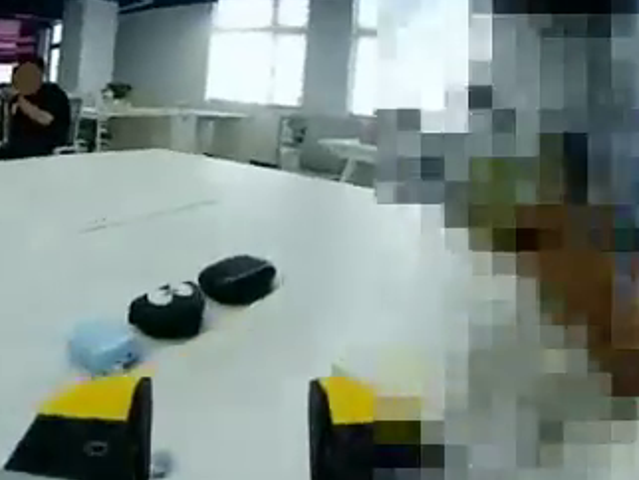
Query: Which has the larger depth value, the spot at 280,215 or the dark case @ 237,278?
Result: The spot at 280,215
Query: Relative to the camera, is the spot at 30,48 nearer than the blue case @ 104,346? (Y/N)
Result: N
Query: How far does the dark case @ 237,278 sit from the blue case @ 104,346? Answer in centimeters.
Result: 16.8 cm
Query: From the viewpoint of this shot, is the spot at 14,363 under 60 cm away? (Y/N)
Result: Y
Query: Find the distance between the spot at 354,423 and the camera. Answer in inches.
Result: 3.4 in
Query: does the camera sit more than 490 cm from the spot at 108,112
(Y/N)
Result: N
